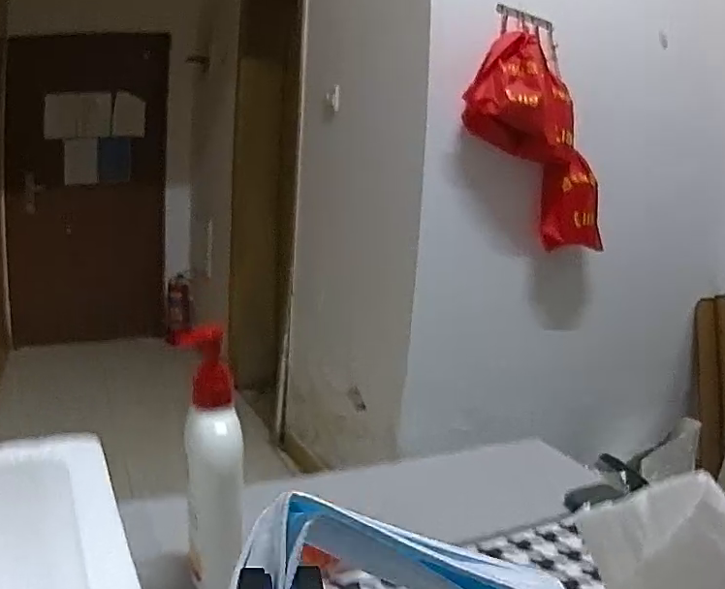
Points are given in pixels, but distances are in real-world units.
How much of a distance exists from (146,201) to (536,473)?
348.7cm

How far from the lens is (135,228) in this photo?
11.970 feet

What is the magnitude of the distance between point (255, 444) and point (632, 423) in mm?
1509

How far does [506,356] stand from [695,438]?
103.5 centimetres

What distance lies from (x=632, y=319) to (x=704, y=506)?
6.374 ft

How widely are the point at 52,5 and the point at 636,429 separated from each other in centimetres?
392.8

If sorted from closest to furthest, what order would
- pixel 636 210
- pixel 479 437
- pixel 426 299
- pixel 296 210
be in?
pixel 426 299
pixel 479 437
pixel 636 210
pixel 296 210

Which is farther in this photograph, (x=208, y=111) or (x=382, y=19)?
(x=208, y=111)

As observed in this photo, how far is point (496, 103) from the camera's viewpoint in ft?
4.553

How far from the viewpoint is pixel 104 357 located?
3.334 m

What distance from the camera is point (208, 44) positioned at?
3283 millimetres

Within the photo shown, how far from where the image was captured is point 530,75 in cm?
142.6

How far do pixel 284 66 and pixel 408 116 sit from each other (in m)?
1.366

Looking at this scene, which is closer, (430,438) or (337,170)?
(430,438)

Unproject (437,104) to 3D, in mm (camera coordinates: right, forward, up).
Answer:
(195, 1440, 481)

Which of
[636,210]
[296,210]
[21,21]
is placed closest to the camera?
[636,210]

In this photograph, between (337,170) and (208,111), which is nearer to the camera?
(337,170)

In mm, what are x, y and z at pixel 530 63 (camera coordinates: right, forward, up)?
(442, 1433, 613)

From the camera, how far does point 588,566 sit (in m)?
0.474

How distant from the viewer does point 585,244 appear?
5.359 ft

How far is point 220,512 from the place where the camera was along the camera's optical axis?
1.201 feet

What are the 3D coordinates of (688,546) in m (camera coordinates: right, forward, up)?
(0.119, 0.175, -0.080)

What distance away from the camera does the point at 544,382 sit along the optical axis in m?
1.778
